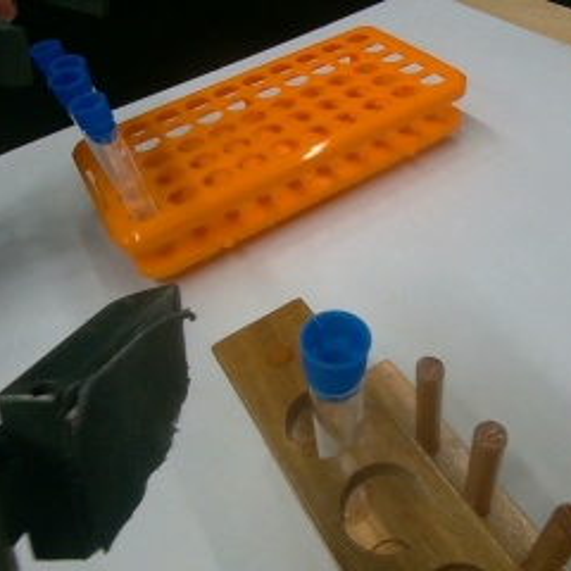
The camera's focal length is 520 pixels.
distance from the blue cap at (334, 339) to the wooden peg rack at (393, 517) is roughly 5 cm
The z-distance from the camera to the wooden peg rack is 14 cm.
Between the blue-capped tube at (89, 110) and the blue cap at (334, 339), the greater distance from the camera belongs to the blue-capped tube.
